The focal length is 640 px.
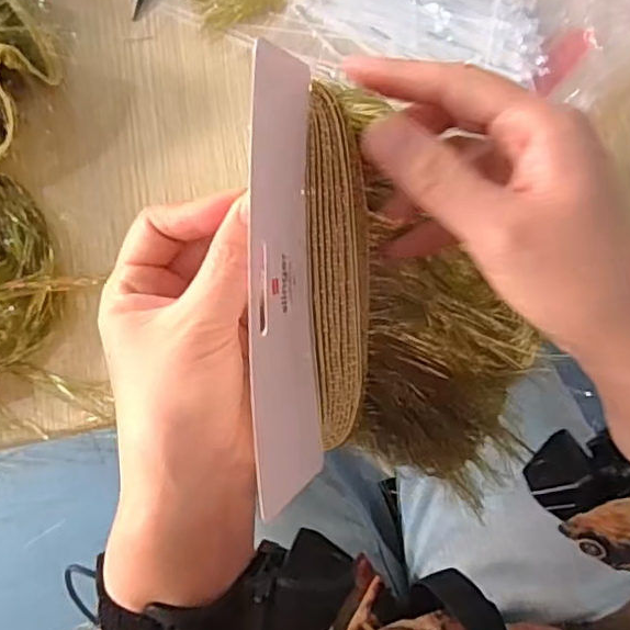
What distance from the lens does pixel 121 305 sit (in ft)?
0.909

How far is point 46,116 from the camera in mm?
430

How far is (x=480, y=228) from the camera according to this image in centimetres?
21.8

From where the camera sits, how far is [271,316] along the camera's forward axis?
236 millimetres

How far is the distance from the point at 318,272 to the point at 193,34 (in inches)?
10.21

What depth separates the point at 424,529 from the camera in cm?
57.0

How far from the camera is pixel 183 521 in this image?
0.851 feet

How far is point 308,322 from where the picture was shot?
0.882ft

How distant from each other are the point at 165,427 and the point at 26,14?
330 mm

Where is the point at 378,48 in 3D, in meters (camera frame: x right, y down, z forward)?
(0.044, -0.179, 0.424)

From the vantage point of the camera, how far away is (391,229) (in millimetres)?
274

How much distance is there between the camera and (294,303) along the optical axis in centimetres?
25.6

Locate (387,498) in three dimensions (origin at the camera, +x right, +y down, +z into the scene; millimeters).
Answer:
(75, 179, 636)

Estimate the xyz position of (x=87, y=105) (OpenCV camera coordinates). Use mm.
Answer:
(-148, -139, 433)

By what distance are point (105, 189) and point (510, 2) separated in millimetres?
294
